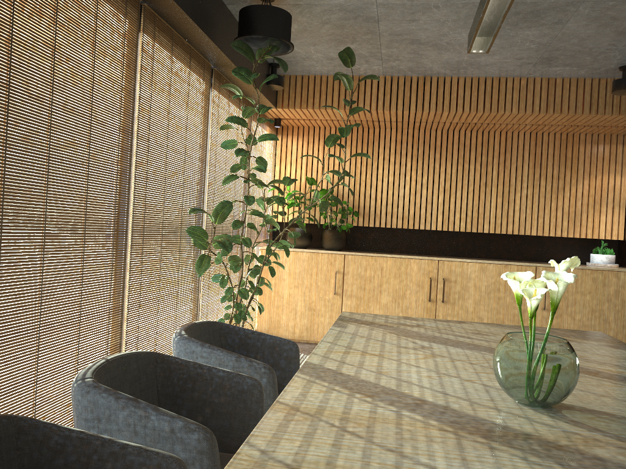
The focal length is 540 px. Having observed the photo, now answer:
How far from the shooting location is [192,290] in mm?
5096

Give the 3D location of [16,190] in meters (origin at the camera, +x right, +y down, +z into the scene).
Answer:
(-1.47, -0.22, 2.69)

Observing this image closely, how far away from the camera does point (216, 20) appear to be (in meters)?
4.63

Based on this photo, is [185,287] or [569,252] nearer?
[185,287]

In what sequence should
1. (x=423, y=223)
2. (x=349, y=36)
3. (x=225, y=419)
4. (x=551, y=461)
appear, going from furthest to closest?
(x=423, y=223), (x=349, y=36), (x=225, y=419), (x=551, y=461)

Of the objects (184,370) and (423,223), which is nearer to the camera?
(184,370)

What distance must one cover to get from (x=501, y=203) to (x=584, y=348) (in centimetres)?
470

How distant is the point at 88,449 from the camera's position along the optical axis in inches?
61.9

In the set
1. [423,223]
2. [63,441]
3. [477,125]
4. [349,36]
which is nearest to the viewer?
[63,441]

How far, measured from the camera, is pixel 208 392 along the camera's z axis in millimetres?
2453

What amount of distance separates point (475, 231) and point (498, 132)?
143cm

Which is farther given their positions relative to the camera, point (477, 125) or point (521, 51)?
point (477, 125)

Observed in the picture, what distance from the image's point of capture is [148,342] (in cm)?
424

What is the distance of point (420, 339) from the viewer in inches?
122

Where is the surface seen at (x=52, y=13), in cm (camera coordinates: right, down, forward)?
(-138, -118, 288)

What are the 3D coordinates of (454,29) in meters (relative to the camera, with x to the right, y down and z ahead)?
(1.33, -1.93, 5.09)

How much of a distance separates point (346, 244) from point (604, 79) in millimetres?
3923

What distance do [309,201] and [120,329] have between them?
4556mm

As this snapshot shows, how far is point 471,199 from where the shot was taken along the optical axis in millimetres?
7634

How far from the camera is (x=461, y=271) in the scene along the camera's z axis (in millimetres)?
7061

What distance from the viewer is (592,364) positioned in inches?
106

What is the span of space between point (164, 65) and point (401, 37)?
7.97 feet

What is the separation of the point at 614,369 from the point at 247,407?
1760 millimetres
